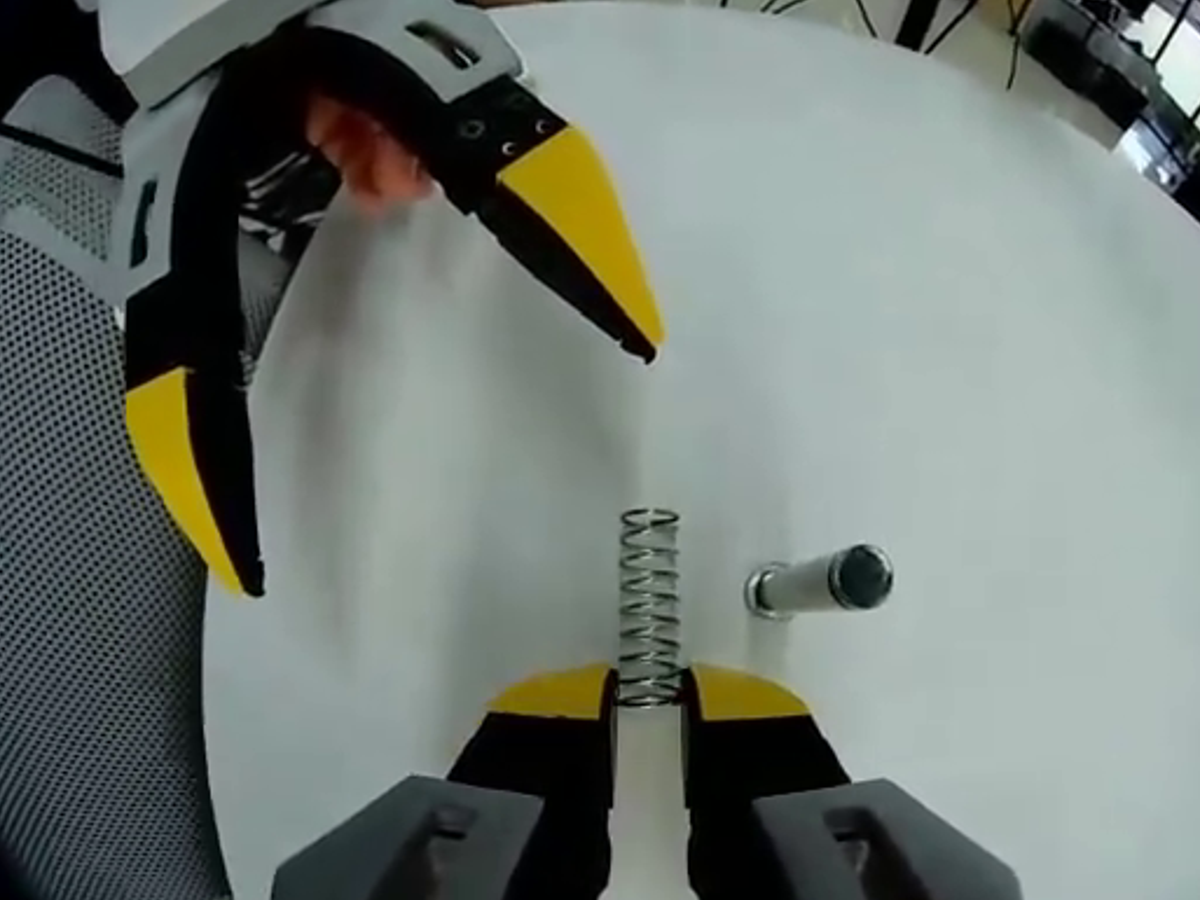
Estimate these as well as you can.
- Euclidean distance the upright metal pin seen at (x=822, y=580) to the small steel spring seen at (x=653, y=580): 54 millimeters.
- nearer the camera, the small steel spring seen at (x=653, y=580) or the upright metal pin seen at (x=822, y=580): The upright metal pin.
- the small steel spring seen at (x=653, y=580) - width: 16 millimeters.
